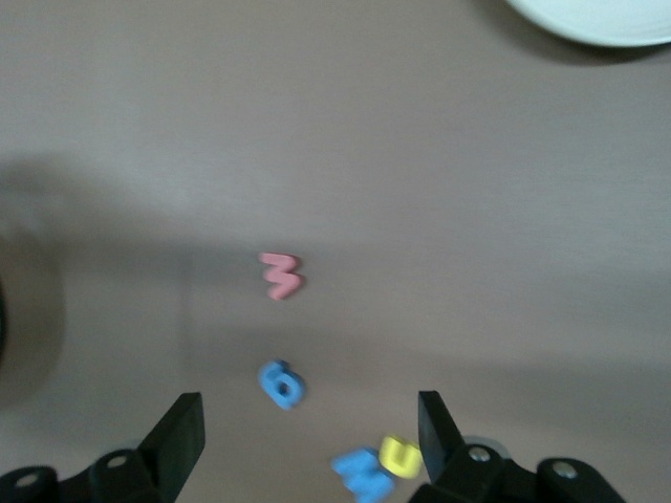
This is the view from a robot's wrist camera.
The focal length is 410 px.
the blue g-shaped letter located at (280, 384) depth value (centimetres): 31
the yellow letter located at (399, 456) depth value (centimetres): 29
the pink letter located at (280, 274) depth value (centimetres): 31
